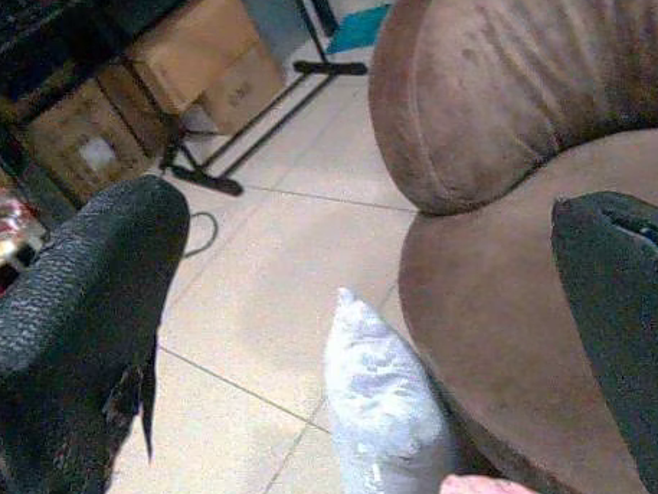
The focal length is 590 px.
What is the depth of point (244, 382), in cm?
125.5
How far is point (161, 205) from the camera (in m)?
0.08
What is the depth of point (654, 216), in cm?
8.1
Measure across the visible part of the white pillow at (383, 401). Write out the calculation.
True size ≈ 12.6 cm
Edge pixels: (330, 411), (435, 393)
Size in the image = √((435 − 330)² + (411 − 393)²) = 107 px
